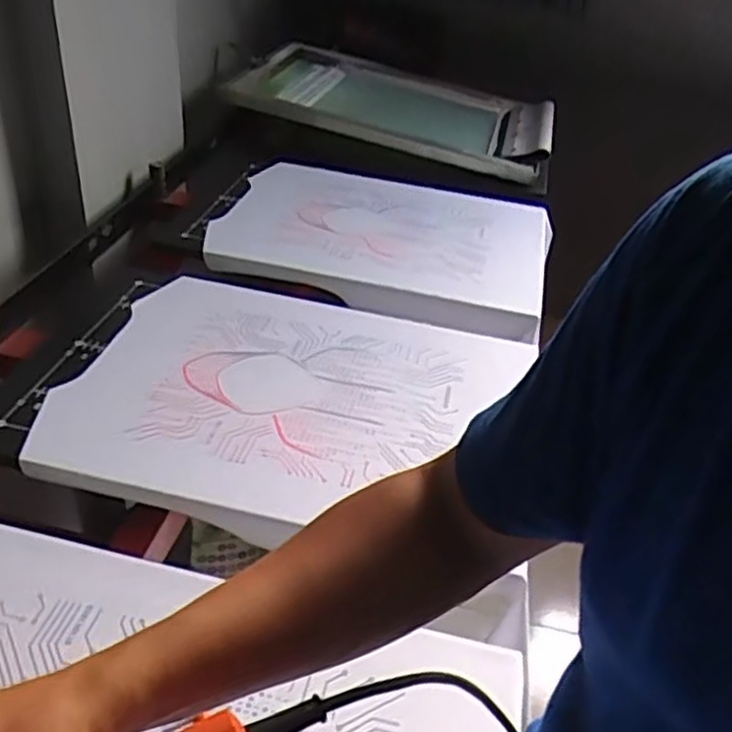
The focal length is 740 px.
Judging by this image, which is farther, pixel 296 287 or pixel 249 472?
pixel 296 287

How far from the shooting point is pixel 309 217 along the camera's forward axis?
1306mm

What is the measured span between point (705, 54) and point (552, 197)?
0.471 metres

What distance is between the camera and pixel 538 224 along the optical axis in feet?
4.551

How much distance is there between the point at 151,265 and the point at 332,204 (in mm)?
393

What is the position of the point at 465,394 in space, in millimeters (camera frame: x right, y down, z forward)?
(126, 35, 936)

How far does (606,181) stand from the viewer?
1525mm

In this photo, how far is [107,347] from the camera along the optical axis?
0.922 meters

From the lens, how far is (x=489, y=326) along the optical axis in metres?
1.093

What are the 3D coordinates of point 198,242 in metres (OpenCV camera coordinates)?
(-0.274, -0.201, 1.207)

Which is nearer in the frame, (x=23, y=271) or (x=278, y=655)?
(x=278, y=655)

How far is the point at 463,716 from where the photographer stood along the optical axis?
22.53 inches

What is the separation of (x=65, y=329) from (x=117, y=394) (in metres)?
0.189

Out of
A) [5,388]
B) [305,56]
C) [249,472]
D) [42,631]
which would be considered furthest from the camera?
[305,56]

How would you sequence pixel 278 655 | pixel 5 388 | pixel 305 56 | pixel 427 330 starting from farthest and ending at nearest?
pixel 305 56, pixel 427 330, pixel 5 388, pixel 278 655

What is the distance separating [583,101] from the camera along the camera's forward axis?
172.9cm

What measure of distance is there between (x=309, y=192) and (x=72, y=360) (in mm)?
669

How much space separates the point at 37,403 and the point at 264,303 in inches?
13.65

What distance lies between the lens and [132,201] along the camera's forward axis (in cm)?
120.6

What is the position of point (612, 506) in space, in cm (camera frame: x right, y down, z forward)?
(11.4, 6.5, 34.1)

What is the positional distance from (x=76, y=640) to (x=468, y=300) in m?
0.781

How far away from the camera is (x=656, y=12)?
65.02 inches
